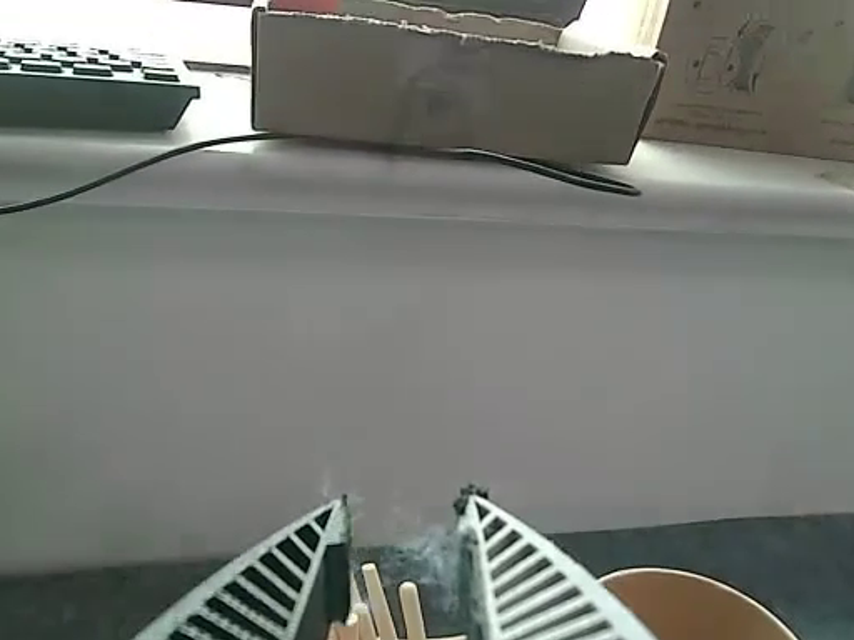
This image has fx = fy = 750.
Please estimate how far the cardboard box at [452, 82] lies from the keyboard at [20, 75]. Reply in plain English. Answer: That's roughly 17.9 centimetres.
How wide should I open the fingers to get around the cardboard box? Reply in plain English. Answer: Probably around 4.9 centimetres.
how long is the cardboard box actually, not in the image
Reply in plain English. Answer: Looks like 18.1 centimetres.
Camera-to-cardboard box range? Reply in plain English. Answer: About 33.2 centimetres from the camera.
What distance is the keyboard from the camera at? Reply in plain English. Answer: I'd say 30.6 centimetres.
